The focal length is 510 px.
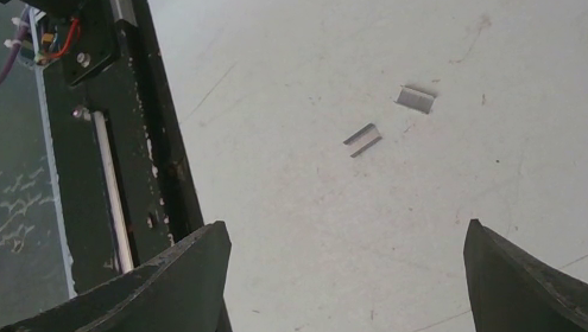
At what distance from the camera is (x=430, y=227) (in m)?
0.335

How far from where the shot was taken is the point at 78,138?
532 millimetres

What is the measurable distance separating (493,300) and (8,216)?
56.5 cm

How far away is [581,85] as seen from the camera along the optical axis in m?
0.304

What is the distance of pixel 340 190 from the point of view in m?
0.376

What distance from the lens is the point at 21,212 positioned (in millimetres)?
553

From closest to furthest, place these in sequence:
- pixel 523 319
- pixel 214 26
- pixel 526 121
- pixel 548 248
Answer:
pixel 523 319
pixel 548 248
pixel 526 121
pixel 214 26

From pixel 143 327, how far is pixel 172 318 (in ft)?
0.047

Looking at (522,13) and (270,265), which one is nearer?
(522,13)

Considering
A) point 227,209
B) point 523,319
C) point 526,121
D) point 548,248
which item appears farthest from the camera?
point 227,209

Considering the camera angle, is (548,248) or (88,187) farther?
(88,187)

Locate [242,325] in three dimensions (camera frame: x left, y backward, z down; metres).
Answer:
(0.038, -0.395, 0.122)

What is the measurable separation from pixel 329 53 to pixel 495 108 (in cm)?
14.0

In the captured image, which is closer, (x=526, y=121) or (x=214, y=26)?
(x=526, y=121)

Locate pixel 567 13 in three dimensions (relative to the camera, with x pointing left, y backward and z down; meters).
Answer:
(-0.178, -0.318, -0.100)

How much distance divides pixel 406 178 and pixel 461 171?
3.8cm

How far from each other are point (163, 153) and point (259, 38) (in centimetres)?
13.7

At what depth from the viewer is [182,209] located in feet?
1.511

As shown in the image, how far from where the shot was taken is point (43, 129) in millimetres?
565

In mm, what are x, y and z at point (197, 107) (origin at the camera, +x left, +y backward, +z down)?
(84, -467, -52)

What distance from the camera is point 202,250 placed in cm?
12.7

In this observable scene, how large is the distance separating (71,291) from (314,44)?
0.316 m

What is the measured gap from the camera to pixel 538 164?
1.009 ft
